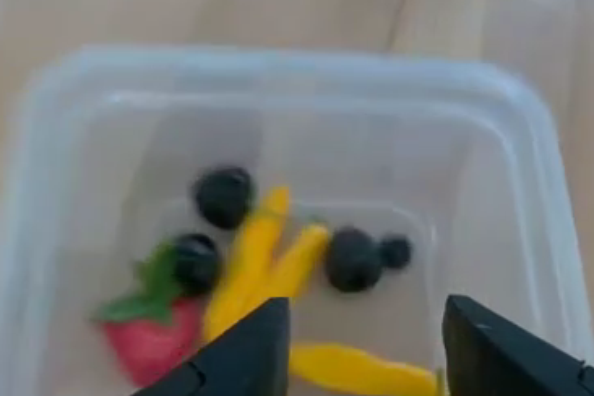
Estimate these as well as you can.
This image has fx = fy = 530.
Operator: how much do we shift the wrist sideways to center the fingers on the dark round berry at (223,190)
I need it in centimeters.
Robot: Left: 4.5 cm.
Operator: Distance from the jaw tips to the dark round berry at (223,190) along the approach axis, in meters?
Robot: 0.088 m.
